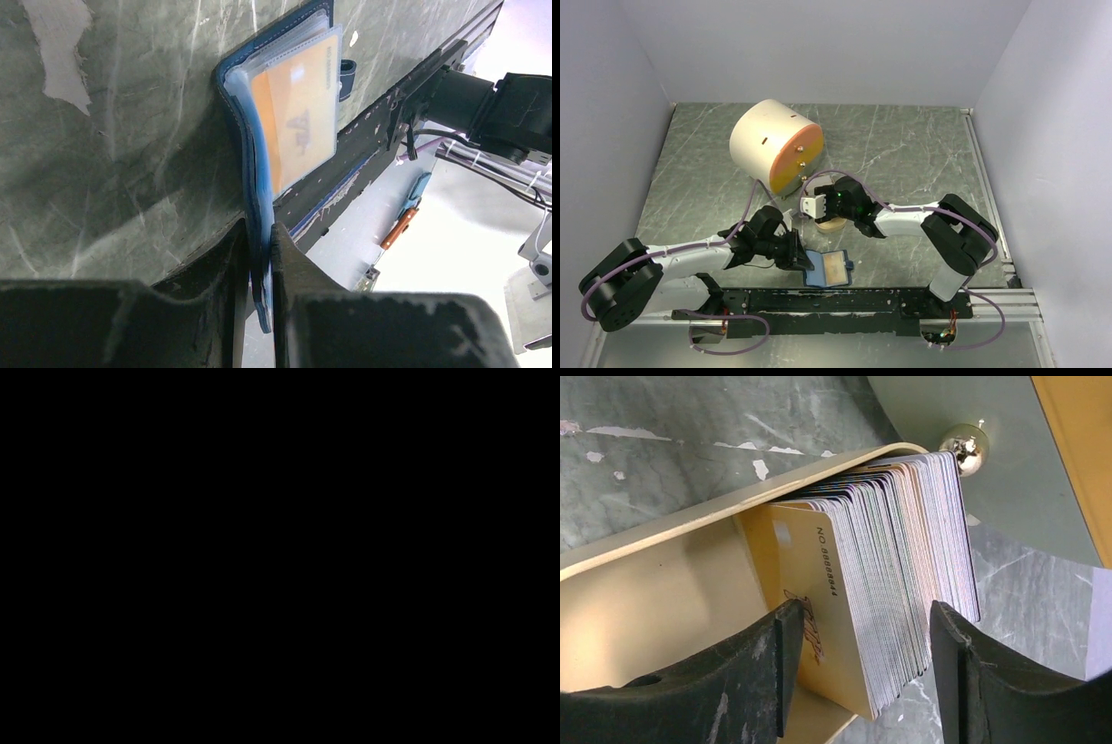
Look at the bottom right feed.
Prompt: how far left-right is the credit cards at x=888, y=589 relative to the hand
(in mm) Roughly is fine.
Response: Right: 9mm

Prompt: What direction, left or right, puts the gripper in line with the tan dish at x=625, y=608?
[a] right [b] left
Response: b

Prompt: Tell me the along-axis distance from the gripper's tips to the credit cards at x=888, y=589. (in mm) Roughly is fine.
Response: 6mm

